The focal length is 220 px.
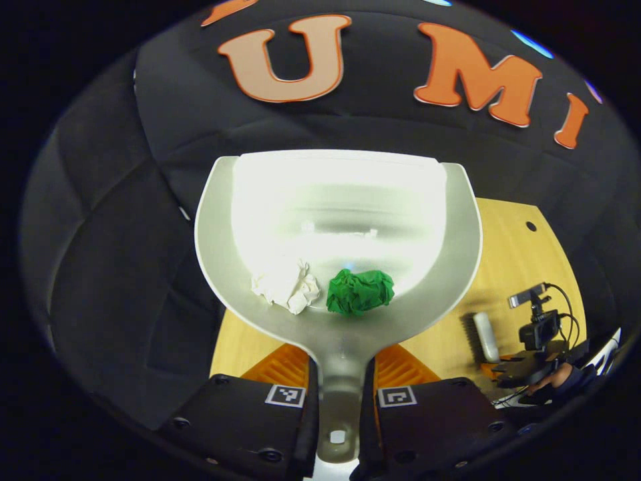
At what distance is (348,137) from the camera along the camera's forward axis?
372 millimetres

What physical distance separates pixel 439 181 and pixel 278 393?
187mm

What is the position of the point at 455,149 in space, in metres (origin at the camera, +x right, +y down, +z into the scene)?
(0.278, -0.220, 0.344)

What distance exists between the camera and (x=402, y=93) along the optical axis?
26.0cm

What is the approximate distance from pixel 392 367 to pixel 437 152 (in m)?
0.448

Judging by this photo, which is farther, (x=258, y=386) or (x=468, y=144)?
(x=468, y=144)

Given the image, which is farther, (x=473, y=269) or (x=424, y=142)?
(x=424, y=142)

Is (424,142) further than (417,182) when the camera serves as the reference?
Yes

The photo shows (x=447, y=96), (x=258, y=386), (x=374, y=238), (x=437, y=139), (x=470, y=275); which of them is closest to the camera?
(x=258, y=386)

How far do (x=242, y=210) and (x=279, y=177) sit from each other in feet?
0.130

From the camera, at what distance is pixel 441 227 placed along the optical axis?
14.6 centimetres

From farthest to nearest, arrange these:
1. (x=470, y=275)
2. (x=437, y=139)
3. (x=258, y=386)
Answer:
(x=437, y=139), (x=470, y=275), (x=258, y=386)

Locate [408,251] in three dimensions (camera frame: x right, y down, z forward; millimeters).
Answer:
(64, 9, 147)

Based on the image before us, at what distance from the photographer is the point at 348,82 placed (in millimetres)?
258

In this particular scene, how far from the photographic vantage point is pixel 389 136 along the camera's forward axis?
0.353 meters

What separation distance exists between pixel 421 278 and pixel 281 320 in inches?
4.09

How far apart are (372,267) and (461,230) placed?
7.3 centimetres

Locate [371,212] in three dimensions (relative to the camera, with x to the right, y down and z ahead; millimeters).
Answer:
(37, -23, 151)

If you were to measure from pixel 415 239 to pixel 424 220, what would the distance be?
0.062 ft

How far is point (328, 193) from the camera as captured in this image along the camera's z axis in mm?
153

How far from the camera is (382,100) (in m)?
0.281

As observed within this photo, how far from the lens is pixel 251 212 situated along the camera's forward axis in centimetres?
15.5

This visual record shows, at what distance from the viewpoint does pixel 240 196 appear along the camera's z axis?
15.5cm
